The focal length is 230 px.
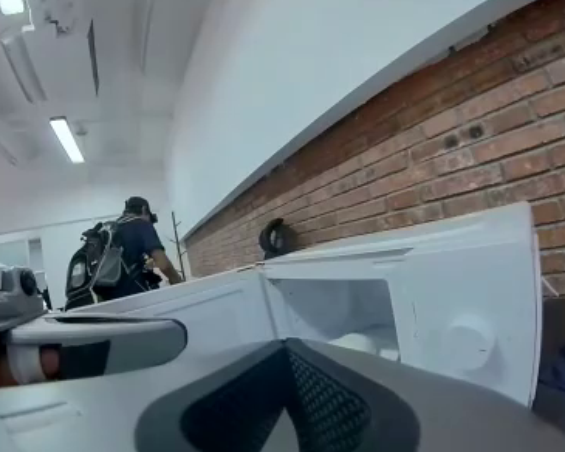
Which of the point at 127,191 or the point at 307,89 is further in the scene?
the point at 127,191

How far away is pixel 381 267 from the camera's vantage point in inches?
9.29

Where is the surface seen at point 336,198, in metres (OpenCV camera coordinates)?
(0.221, -0.111, 0.935)

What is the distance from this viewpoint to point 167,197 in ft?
13.77

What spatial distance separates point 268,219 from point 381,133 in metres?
0.89

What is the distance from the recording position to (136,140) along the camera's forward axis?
3.50m

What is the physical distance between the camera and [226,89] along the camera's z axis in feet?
4.56

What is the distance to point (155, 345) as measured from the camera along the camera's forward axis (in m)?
0.12

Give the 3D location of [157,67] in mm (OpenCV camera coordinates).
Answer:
(-1429, -1795, 2187)

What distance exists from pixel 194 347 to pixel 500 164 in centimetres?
78.8

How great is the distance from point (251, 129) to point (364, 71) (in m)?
0.73

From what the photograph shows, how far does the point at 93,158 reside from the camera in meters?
3.58

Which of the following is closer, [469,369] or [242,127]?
[469,369]

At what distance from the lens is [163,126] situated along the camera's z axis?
3.34 metres

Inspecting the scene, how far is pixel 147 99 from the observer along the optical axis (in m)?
2.68

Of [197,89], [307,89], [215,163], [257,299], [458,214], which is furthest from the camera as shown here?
[197,89]

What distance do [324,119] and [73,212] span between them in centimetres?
476.4

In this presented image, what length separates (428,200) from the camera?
0.62 m

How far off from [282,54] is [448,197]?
84.9cm

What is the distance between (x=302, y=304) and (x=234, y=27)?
162.1 cm

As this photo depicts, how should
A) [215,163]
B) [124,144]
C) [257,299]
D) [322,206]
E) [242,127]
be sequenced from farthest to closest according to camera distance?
[124,144] → [215,163] → [242,127] → [322,206] → [257,299]

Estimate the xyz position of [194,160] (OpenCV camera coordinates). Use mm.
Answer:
(-911, -678, 2294)

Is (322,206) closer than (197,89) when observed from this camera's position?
Yes
